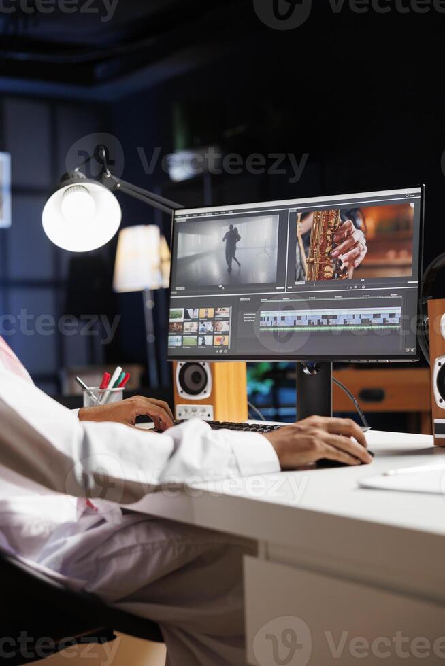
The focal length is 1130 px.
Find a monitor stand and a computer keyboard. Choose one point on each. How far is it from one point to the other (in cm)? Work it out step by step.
Monitor stand: at (314, 389), depth: about 238.5 cm
Computer keyboard: at (239, 426), depth: about 230.2 cm
Difference across the image: about 17.4 cm
Depth difference = 238.5 - 230.2 = 8.3 cm
Distance = sqrt(difference across the image^2 + depth difference^2) = sqrt(17.4^2 + 8.3^2) = 19.3 cm
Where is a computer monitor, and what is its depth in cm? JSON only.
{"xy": [299, 280], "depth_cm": 237.6}
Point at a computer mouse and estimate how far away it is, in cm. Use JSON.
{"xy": [335, 462], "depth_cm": 194.5}
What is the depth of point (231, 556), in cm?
190.6
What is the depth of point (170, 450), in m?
1.853
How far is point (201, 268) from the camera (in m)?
2.536
